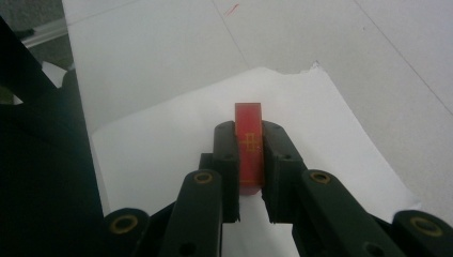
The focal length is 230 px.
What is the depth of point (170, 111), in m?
0.14
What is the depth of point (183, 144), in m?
0.13
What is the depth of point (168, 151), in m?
0.13
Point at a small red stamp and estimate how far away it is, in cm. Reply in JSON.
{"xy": [248, 142], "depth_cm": 9.4}
